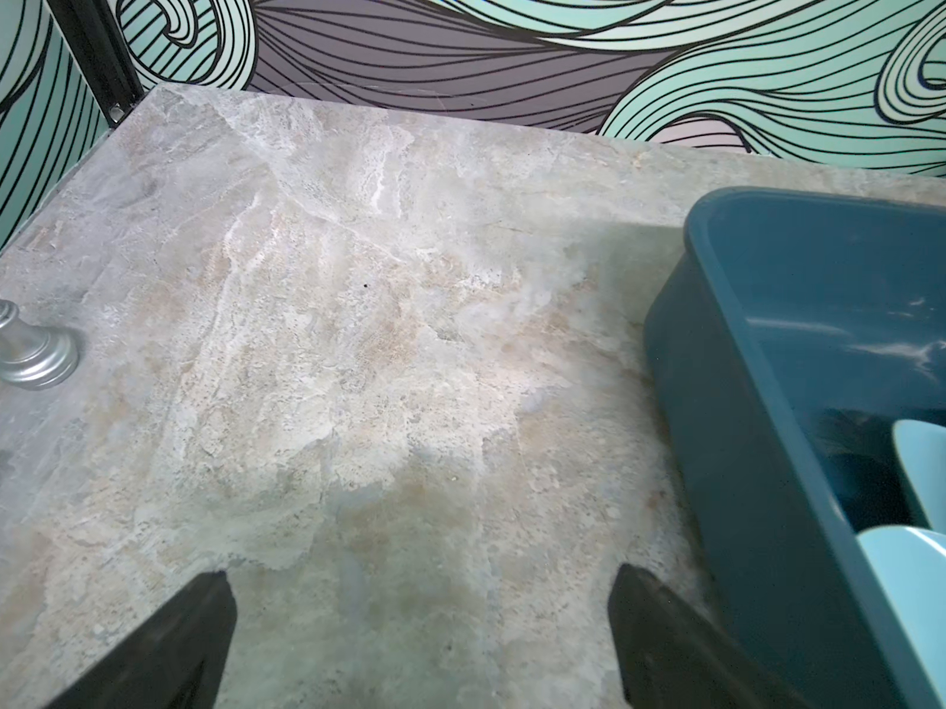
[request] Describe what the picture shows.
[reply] A stone-patterned surface holds a dark teal bin with pale mint items inside on the right and a shiny silver object at the left edge, with a wavy patterned backdrop behind and two dark gripper fingers at the bottom.
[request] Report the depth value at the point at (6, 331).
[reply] From the viewpoint of this photo, the point at (6, 331) is 16.2 cm away.
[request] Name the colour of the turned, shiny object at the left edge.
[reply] Silver
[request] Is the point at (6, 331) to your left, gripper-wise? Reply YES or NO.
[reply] YES.
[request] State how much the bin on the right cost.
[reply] Can't tell its price from the photo
